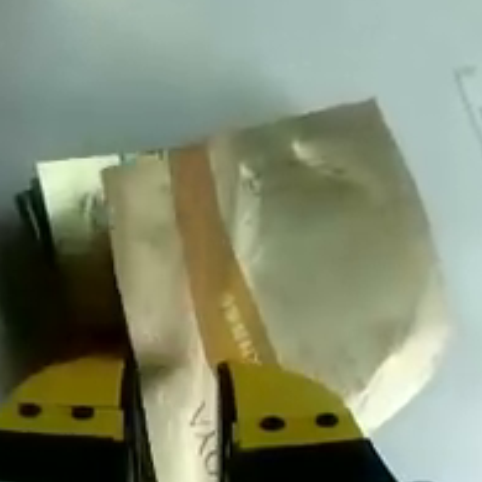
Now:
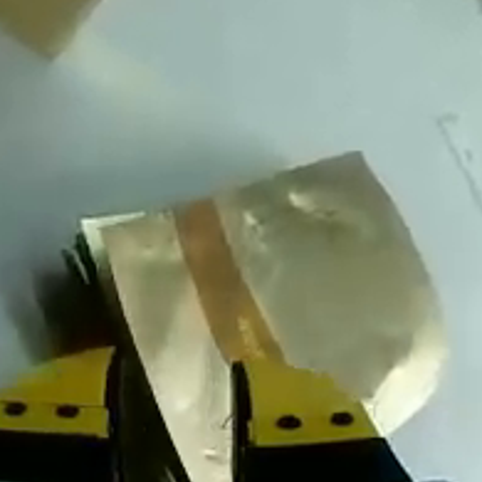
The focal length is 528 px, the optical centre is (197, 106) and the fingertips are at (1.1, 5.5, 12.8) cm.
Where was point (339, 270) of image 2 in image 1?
[342, 237]
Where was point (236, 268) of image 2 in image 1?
[224, 227]
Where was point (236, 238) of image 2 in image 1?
[227, 192]
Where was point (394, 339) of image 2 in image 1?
[394, 318]
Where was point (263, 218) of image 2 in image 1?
[260, 171]
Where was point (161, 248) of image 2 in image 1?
[153, 200]
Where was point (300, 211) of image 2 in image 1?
[304, 165]
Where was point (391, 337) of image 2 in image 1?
[391, 315]
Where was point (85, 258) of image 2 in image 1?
[37, 206]
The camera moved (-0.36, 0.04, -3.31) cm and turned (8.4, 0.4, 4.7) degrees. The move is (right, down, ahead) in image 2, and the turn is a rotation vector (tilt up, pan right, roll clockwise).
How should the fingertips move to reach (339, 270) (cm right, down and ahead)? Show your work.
Match in image 1: (342, 237)
Lens distortion: too large to triangulate
Depth by eye ≈ 20.8 cm
Right of the camera ≈ 6.0 cm
Down from the camera ≈ 6.9 cm
From the fingertips = (right, down, depth) - fingertips = (6.0, 6.9, 20.8) - (1.1, 5.5, 12.8) = (4.9, 1.4, 8.0) cm
Between the fingers? no
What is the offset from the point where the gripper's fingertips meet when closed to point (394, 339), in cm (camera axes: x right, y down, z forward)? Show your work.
Match in image 1: (394, 318)
Lens distortion: too large to triangulate
Depth by eye ≈ 20.4 cm
Right of the camera ≈ 8.7 cm
Down from the camera ≈ 10.2 cm
From the fingertips = (right, down, depth) - fingertips = (8.7, 10.2, 20.4) - (1.1, 5.5, 12.8) = (7.6, 4.7, 7.6) cm
Between the fingers? no
